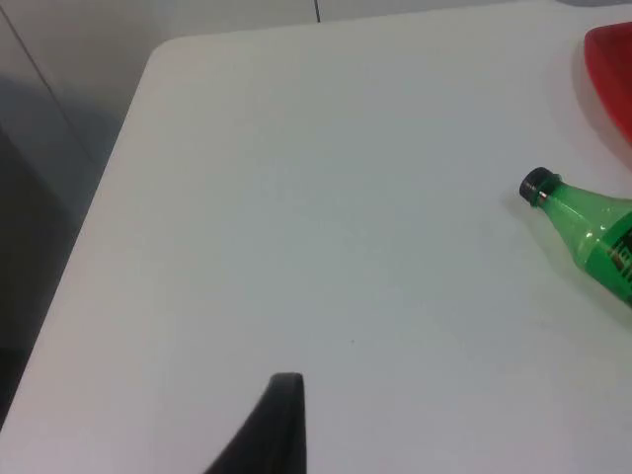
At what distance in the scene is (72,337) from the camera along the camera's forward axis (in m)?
0.499

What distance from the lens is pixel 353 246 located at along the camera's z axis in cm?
52.0

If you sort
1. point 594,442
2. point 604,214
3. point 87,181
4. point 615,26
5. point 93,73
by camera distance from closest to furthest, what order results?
point 594,442
point 604,214
point 615,26
point 93,73
point 87,181

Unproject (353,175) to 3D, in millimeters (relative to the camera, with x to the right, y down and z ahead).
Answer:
(32, -70, 575)

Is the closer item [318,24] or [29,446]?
[29,446]

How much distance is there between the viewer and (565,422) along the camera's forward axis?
401 mm

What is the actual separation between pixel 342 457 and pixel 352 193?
247 millimetres

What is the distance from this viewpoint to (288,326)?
477mm

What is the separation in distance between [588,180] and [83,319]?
17.58 inches

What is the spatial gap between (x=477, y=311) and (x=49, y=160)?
2.483 ft

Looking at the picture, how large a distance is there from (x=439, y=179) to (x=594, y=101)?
0.587 feet

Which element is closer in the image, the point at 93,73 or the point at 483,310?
the point at 483,310

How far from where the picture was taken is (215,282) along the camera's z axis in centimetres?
51.6

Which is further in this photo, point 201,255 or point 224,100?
point 224,100

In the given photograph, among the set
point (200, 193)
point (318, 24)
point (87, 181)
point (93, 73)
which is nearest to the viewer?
point (200, 193)

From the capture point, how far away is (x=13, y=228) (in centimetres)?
102.6

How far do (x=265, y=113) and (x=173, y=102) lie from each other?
4.52 inches

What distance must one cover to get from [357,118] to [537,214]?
212mm

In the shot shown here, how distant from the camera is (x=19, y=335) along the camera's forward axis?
42.27 inches

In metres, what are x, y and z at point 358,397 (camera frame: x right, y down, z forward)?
(0.028, 0.106, 0.432)

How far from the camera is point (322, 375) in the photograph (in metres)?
0.446

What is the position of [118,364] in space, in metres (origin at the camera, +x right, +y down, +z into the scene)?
(-0.158, 0.091, 0.476)

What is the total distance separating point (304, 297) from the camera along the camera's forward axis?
1.618 ft
